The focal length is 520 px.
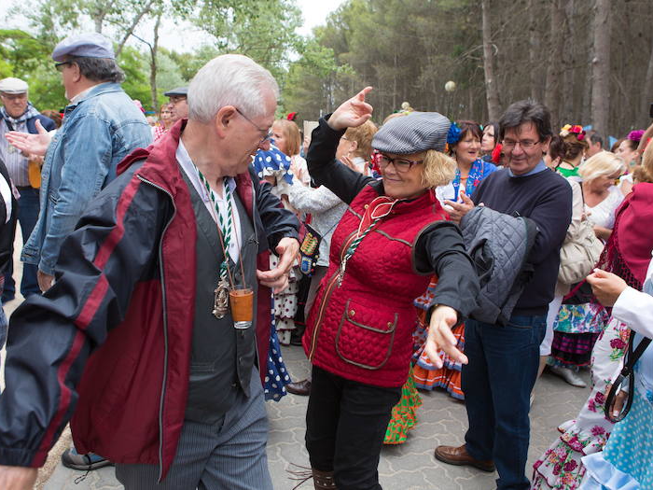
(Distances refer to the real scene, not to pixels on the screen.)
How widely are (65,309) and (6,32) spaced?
19702mm

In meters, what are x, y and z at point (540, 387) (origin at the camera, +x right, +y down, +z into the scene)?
(1.97, 1.32, 4.92)

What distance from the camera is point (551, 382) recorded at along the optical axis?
5057mm

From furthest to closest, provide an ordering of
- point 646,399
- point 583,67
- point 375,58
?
point 375,58
point 583,67
point 646,399

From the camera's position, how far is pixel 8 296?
5.70 m

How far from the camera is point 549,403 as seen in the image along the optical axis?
4.60 metres

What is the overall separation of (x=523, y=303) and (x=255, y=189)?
1.61 m

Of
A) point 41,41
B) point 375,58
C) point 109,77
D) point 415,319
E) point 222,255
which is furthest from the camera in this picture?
point 375,58

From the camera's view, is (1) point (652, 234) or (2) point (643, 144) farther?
(2) point (643, 144)

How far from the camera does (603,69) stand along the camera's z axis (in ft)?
38.2

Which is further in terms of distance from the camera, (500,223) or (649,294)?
(500,223)

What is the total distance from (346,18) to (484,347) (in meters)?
51.3

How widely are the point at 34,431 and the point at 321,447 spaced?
1680mm

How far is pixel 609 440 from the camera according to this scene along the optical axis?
7.31ft

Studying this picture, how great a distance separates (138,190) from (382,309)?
47.9 inches

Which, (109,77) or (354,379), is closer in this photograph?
(354,379)

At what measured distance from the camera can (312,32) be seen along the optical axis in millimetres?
56236

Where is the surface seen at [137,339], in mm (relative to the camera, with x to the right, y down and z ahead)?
(-548, 273, 1501)

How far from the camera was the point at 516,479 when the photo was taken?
294 centimetres

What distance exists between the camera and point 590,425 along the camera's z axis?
2.79m

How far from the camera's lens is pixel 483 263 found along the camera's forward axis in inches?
96.9

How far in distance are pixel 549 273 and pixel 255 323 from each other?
70.2 inches

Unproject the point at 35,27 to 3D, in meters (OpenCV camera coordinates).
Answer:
(-10.65, -7.96, 18.83)
